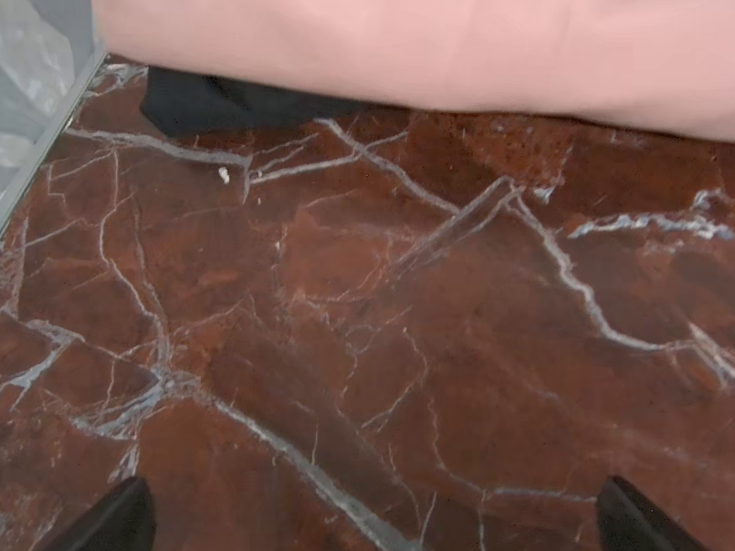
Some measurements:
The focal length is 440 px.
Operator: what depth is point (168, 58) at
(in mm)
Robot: 177 millimetres.
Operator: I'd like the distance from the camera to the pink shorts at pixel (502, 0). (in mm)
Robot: 142 millimetres.
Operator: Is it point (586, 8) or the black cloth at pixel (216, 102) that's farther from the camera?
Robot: The black cloth at pixel (216, 102).
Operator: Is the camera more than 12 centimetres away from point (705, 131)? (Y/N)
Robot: Y.
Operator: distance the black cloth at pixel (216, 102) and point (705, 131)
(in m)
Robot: 0.185 metres.
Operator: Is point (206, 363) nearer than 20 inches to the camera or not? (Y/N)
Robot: Y.
